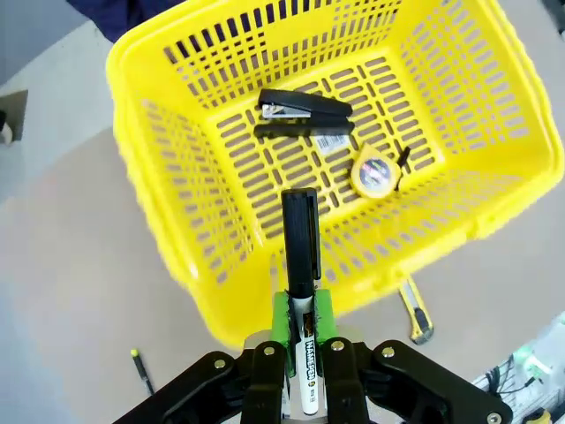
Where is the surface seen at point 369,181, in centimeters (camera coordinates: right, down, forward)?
(10.6, -4.1, 37.4)

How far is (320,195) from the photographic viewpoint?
1.300 feet

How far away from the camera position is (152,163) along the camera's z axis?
0.22 metres

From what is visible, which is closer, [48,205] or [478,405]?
[478,405]

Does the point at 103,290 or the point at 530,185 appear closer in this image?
the point at 530,185

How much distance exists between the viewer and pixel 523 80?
0.707 ft

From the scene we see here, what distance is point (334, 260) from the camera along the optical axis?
279 mm

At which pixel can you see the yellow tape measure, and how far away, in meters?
(375, 175), 0.374 meters

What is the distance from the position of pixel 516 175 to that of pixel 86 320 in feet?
1.92

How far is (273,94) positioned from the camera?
36.1 centimetres

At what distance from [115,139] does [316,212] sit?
0.38 metres

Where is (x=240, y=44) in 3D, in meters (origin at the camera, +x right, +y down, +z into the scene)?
(-0.039, -0.166, 0.278)

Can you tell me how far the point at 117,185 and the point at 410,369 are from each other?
42.0cm

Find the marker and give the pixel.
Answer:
[300, 256]

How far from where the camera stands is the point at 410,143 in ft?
1.30

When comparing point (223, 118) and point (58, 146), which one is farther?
point (58, 146)

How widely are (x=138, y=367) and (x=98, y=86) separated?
4.447ft

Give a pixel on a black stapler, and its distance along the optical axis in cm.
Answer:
(305, 109), 36.5 cm

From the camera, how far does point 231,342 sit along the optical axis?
217 millimetres

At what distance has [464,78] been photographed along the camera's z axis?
0.29 meters
